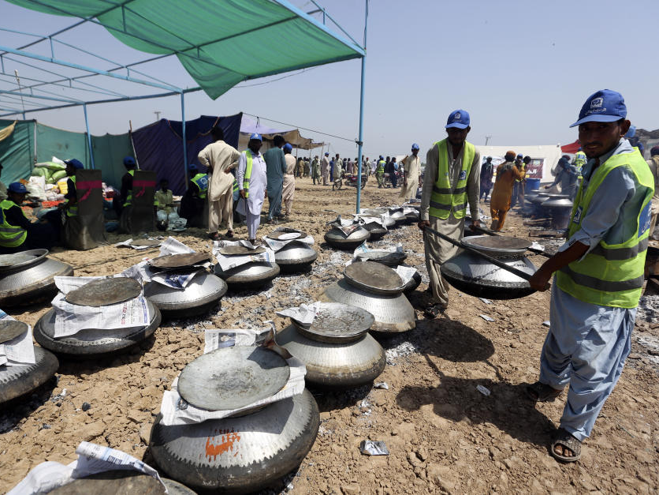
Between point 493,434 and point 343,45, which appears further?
point 343,45

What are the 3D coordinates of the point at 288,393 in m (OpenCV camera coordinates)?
(-0.23, 0.80, 1.77)

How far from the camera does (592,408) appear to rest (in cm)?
225

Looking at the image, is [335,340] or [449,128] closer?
[335,340]

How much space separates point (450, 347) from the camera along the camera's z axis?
11.5 ft

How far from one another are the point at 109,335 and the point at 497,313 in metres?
4.46

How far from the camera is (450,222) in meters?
3.98

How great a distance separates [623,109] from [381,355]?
90.1 inches

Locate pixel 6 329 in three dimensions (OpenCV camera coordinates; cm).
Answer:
(-238, 60, 229)

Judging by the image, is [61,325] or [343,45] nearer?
[61,325]

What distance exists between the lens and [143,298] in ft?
9.87

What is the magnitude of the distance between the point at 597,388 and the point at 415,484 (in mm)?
1347

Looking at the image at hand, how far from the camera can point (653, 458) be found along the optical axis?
2300mm

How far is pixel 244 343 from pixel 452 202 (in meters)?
2.83

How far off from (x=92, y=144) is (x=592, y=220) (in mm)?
18050

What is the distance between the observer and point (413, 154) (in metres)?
10.5

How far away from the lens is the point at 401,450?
227 centimetres

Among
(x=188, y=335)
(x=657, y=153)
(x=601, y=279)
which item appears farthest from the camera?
(x=657, y=153)

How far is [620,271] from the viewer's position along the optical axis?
2054 millimetres

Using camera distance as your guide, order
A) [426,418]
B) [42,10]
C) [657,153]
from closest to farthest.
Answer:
1. [426,418]
2. [42,10]
3. [657,153]

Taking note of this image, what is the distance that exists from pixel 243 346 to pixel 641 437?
2.96m

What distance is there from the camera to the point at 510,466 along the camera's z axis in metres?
2.19

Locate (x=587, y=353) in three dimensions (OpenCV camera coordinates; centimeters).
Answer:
(167, 69, 218)
